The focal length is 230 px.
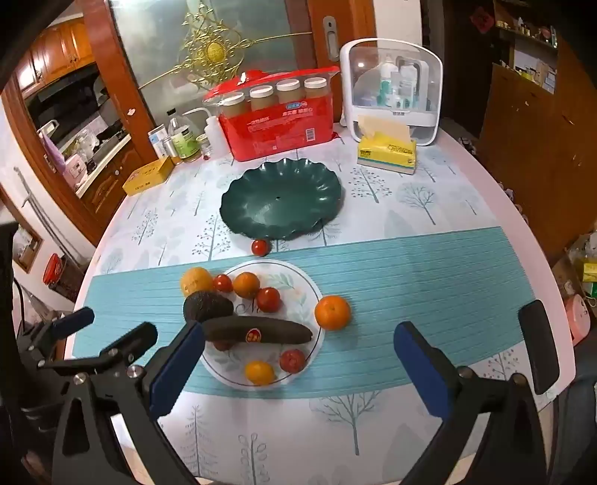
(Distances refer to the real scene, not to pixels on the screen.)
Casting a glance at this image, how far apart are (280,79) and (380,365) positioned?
59.4cm

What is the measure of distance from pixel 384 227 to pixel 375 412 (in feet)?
0.96

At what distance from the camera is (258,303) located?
30.9cm

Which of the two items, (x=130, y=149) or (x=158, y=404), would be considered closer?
(x=158, y=404)

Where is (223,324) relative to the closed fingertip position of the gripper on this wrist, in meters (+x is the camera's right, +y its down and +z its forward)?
(-0.094, 0.046, 0.131)

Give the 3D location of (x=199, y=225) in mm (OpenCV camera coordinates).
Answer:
(-215, -68, 454)

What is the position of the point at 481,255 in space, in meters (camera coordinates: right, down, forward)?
(0.323, -0.002, 0.310)

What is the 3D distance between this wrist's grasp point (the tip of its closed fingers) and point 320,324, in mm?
157

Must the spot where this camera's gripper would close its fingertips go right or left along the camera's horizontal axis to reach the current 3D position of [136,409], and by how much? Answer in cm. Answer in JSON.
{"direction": "left", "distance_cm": 5.5}

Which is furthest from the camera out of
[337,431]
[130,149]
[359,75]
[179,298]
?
[130,149]

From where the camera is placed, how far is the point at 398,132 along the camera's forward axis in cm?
44.1

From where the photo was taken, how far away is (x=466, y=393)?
5.5cm

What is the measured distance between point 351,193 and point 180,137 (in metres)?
0.55

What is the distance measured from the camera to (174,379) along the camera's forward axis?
0.08 metres

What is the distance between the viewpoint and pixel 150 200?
0.56 metres

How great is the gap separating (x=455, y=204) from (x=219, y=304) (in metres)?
0.47

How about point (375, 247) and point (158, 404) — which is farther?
point (375, 247)

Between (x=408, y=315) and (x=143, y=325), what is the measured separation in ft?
1.00

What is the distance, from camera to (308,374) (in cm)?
26.2

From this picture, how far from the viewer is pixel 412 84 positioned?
397 millimetres

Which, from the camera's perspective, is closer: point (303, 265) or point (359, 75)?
point (303, 265)

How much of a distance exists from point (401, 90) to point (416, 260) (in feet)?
1.43

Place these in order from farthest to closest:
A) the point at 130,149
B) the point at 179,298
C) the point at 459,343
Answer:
1. the point at 130,149
2. the point at 179,298
3. the point at 459,343

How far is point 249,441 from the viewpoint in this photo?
8.44 inches

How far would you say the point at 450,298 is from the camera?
0.28m

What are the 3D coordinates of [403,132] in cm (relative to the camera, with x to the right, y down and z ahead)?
(24.9, -29.6, 44.4)

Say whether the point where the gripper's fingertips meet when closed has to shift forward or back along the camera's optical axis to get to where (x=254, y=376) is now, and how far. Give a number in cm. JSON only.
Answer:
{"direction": "forward", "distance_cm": 11.6}
